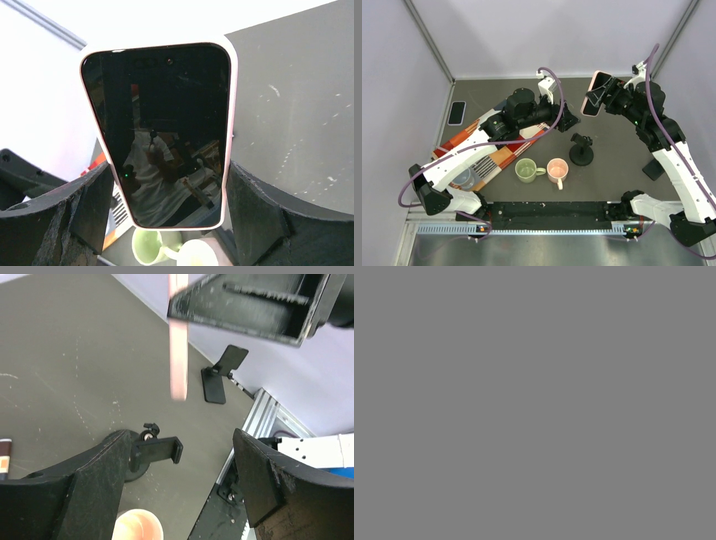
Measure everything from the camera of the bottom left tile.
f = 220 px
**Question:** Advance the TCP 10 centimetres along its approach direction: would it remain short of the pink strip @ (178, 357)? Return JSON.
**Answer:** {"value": false}

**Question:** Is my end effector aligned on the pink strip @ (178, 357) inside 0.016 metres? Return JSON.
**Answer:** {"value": false}

